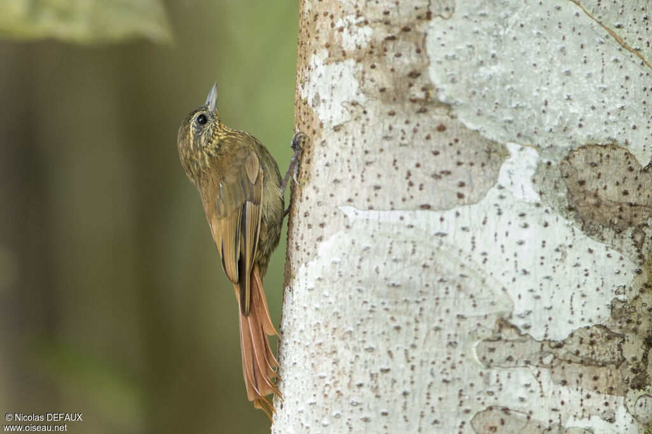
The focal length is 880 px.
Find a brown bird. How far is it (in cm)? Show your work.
Location: (240, 226)
Edge pixels: (214, 86), (271, 417)
Size in the image = sqrt((271 - 214)^2 + (417 - 86)^2) = 336 px
Actual size ≈ 13.8 cm
Depth = focal length * actual size / size in the image = 880 * 13.8 / 336 = 36.1 cm
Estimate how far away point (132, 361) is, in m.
0.498
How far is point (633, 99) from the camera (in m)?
0.251
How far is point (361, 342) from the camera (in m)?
0.251
